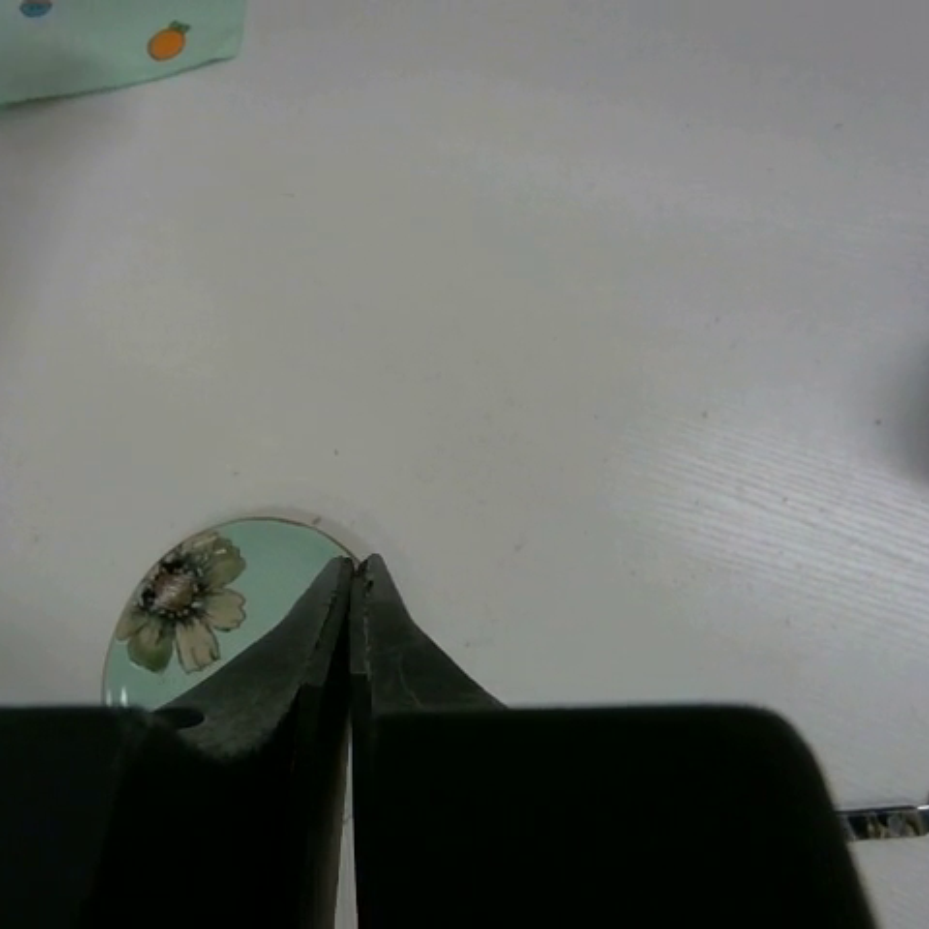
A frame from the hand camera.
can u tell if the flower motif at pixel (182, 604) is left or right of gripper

Left.

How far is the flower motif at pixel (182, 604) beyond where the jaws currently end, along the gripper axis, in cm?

~16.7 centimetres.

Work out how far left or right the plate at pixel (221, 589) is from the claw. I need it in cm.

Left 9.6 centimetres.

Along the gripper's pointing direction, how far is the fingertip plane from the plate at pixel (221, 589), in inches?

~6.8 inches.

